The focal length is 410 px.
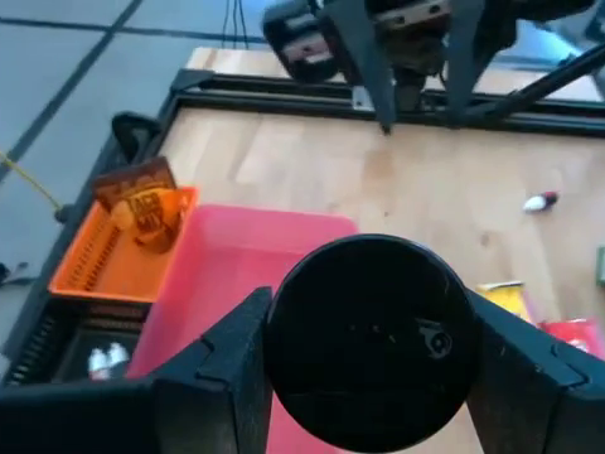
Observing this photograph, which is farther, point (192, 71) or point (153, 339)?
point (192, 71)

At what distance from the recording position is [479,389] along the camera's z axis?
0.081m

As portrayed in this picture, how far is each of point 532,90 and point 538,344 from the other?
642 mm

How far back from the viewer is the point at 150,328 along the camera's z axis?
1.248ft

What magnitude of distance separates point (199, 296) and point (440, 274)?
419 mm

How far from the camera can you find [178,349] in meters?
0.430

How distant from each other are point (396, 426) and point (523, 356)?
0.093 ft

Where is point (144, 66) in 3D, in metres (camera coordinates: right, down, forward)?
(-0.846, -0.863, 2.245)

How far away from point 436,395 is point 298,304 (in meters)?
0.033

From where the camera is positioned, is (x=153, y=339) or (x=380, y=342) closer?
(x=380, y=342)

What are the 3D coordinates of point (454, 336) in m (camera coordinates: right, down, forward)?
(0.030, 0.022, 0.079)

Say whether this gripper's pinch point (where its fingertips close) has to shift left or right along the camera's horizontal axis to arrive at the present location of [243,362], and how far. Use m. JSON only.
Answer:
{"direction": "left", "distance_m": 0.026}

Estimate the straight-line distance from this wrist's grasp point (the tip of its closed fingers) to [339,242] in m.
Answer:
0.031

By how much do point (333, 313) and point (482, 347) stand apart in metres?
0.031

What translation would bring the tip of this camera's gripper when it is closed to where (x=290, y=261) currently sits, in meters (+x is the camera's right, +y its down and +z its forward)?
(-0.030, 0.022, 0.385)

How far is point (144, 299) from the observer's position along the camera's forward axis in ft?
1.331

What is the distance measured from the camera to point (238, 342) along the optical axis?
7.5cm

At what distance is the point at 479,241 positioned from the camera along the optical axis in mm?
504

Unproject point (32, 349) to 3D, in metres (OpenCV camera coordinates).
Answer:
(-0.252, 0.115, 0.392)

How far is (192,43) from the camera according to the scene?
238.5cm

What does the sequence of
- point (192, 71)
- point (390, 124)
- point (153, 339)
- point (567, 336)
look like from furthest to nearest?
point (192, 71) → point (153, 339) → point (567, 336) → point (390, 124)

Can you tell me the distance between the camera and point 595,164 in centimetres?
58.2

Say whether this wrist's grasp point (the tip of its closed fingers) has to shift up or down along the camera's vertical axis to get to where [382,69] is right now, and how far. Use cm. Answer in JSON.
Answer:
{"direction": "up", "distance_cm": 10.4}

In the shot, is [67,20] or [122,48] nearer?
[122,48]

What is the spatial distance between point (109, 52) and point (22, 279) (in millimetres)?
1461

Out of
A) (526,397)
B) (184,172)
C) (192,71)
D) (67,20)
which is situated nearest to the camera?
(526,397)

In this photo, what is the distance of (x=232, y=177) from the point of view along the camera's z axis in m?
0.580
